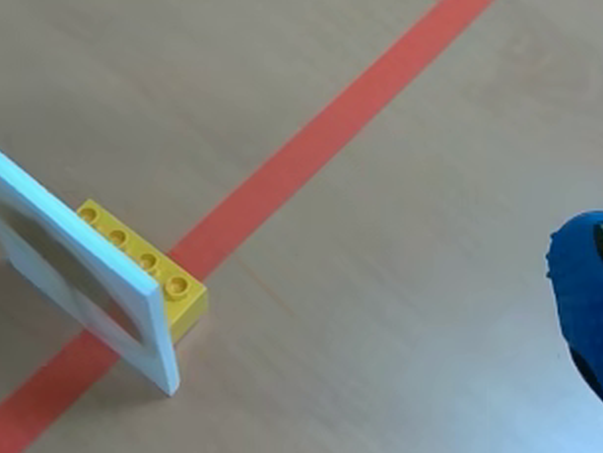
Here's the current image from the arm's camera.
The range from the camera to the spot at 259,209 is 13 inches.
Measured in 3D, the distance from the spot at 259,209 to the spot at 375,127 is 3 inches.
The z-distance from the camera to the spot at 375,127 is 14 inches.
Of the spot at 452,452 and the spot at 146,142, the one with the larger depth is the spot at 146,142.
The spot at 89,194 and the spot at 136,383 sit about 4 inches from each other.
